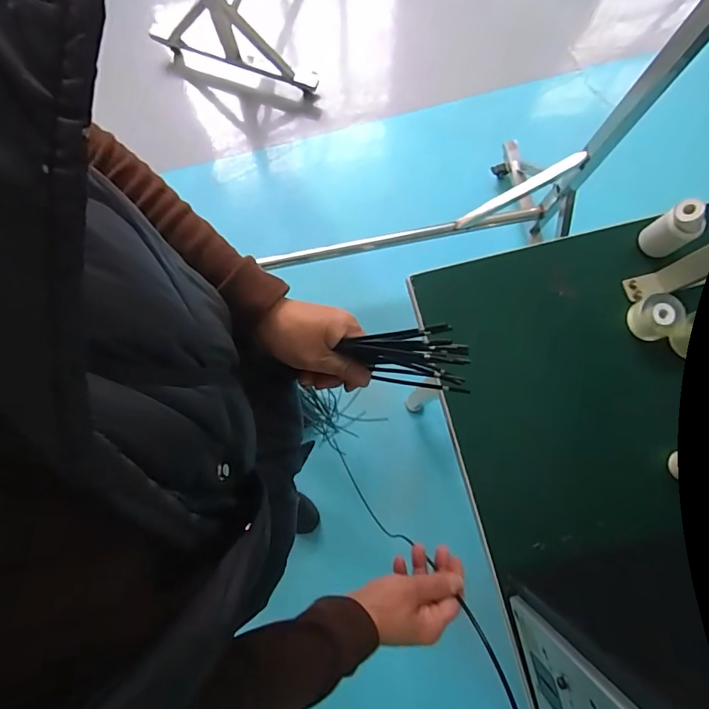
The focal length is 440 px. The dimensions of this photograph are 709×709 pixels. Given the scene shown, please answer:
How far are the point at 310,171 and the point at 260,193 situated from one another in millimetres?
177

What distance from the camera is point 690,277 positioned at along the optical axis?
51.0 cm

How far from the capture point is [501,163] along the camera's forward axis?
4.455ft

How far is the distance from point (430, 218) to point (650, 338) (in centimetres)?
98.7

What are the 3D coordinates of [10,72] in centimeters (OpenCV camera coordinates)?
(-6.9, -5.6, 8.8)

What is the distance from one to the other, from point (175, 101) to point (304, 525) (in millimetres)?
1526

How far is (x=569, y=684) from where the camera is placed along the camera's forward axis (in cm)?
34.2

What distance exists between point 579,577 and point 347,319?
0.366 meters

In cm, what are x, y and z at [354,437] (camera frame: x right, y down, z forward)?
(0.1, 21.4, 113.8)

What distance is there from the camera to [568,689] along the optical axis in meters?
0.345

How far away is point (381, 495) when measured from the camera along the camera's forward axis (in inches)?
43.66

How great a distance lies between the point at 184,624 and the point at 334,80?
172.5 cm

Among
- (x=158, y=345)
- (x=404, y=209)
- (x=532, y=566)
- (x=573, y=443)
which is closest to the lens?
(x=158, y=345)

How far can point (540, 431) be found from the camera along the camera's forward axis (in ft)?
1.766

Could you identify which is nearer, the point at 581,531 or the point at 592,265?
the point at 581,531

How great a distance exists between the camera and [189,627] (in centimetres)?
15.8

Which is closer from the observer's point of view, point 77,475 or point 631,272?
point 77,475

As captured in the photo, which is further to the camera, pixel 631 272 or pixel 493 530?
pixel 631 272

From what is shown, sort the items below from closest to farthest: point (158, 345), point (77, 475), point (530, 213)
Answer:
point (77, 475) < point (158, 345) < point (530, 213)

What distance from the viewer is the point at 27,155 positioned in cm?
9.1

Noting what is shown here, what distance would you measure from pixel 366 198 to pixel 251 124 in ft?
1.970

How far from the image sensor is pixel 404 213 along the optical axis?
55.38 inches

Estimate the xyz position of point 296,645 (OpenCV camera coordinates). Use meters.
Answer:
(-0.047, 0.237, 0.361)
